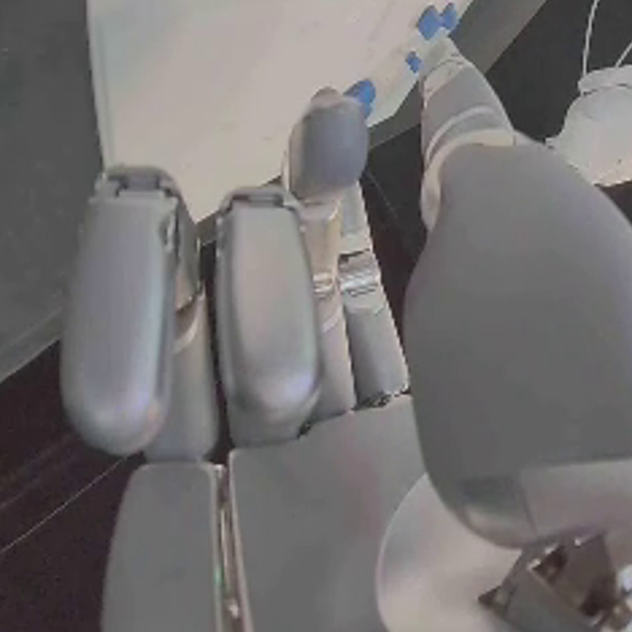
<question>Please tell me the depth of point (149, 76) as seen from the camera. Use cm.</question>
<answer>16.6 cm</answer>
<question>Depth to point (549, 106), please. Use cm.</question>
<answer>63.6 cm</answer>
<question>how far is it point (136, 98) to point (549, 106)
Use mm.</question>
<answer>826 mm</answer>
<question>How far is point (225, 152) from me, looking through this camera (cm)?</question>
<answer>28.1 cm</answer>
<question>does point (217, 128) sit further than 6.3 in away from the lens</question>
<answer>Yes</answer>
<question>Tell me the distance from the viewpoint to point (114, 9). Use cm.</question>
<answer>12.1 cm</answer>
